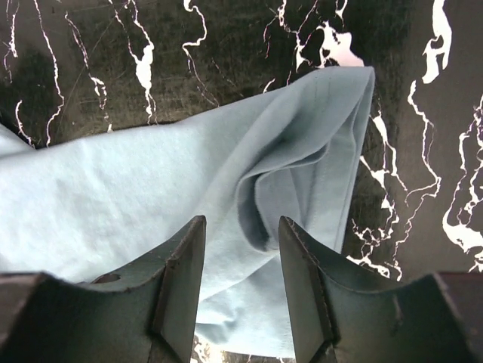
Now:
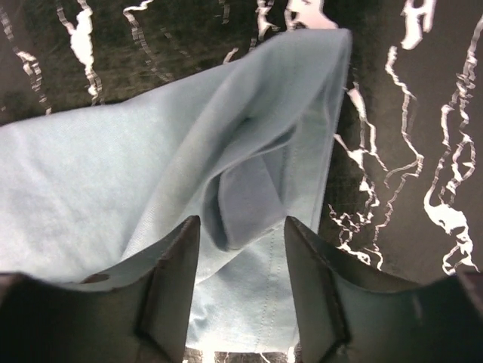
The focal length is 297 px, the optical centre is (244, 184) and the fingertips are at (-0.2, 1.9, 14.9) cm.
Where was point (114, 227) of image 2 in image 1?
[158, 231]
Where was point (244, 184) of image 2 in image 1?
[277, 195]
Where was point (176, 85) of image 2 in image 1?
[223, 110]
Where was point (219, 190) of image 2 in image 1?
[255, 196]
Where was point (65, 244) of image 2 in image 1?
[115, 244]
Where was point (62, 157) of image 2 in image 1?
[120, 168]
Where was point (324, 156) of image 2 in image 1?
[350, 176]
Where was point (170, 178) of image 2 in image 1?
[216, 189]
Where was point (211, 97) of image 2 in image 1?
[254, 121]
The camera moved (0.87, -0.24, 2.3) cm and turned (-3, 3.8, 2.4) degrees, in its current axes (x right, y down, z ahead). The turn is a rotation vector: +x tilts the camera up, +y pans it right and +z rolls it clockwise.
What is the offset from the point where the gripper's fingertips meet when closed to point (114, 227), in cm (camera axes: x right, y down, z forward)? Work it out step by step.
Same point in image 1: (158, 231)
Lens distortion: small
Without the rotation = (158, 231) rotated by (3, -3.8, -2.4) degrees = (139, 220)
Shift in x = 139 - 114 = 25 px
Pixels from centre = 139 - 244 = -105 px
Depth = (focal length * move right - pixels from centre * move ahead) / shift = (297 * 0.87 - (-105) * 2.3) / 25 = (258.39 - (-241.5)) / 25 = 499.89 / 25 = 20.0 cm
Right of the camera = (x - centre x) * depth / focal length = (114 - 244) * 20.0 / 297 = -8.8 cm
Down from the camera = (y - centre y) * depth / focal length = (227 - 184) * 20.0 / 297 = 2.9 cm
From the fingertips = (right, down, depth) - fingertips = (-8.8, 2.9, 20.0) - (-0.2, 1.9, 14.9) = (-8.6, 1.0, 5.1) cm
Between the fingers? no
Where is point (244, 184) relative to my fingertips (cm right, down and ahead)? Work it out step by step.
Same point in image 1: (277, 195)
Lens distortion: small
Without the rotation = (277, 195) rotated by (3, -3.8, -2.4) degrees = (257, 178)
Shift in x = 257 - 244 = 13 px
Pixels from centre = 257 - 244 = 13 px
Depth = (focal length * move right - pixels from centre * move ahead) / shift = (297 * 0.87 - 13 * 2.3) / 13 = (258.39 - 29.9) / 13 = 228.49 / 13 = 17.6 cm
Right of the camera = (x - centre x) * depth / focal length = (244 - 244) * 17.6 / 297 = 0.0 cm
Down from the camera = (y - centre y) * depth / focal length = (184 - 184) * 17.6 / 297 = 0.0 cm
From the fingertips = (right, down, depth) - fingertips = (0.0, 0.0, 17.6) - (-0.2, 1.9, 14.9) = (0.2, -1.9, 2.7) cm
Between the fingers? no
